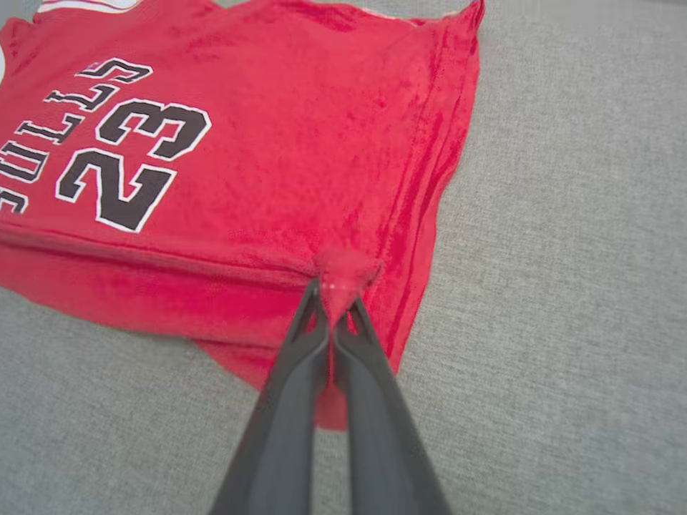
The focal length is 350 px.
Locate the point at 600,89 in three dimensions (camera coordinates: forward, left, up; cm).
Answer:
(21.4, -15.2, 10.0)

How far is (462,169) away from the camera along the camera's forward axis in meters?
0.191

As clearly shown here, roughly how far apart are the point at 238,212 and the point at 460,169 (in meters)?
0.120

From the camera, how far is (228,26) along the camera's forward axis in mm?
255

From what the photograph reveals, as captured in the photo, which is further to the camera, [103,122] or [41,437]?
[103,122]

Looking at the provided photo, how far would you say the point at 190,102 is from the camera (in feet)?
0.742

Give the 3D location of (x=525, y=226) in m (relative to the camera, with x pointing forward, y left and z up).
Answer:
(0.174, -0.087, 0.015)

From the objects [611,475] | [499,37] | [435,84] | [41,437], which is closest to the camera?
[611,475]

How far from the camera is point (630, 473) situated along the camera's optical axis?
13.1 centimetres

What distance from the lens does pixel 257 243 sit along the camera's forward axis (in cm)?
17.0

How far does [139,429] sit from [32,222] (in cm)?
13.5

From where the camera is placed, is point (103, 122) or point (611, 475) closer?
point (611, 475)

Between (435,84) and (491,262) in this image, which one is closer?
(491,262)

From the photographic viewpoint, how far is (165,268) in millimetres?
169

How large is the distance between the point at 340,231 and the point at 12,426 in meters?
0.193

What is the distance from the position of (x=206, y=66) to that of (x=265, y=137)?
0.090 m

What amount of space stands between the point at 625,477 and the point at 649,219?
0.375 feet

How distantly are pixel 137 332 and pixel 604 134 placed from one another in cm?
26.6

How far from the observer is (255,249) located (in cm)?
16.5

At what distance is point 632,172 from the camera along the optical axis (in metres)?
0.184

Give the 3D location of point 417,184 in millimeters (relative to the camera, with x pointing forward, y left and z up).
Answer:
(183, -37, 37)

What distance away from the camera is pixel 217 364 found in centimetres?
15.8

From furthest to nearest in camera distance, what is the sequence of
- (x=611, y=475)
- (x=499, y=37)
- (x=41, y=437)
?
1. (x=499, y=37)
2. (x=41, y=437)
3. (x=611, y=475)
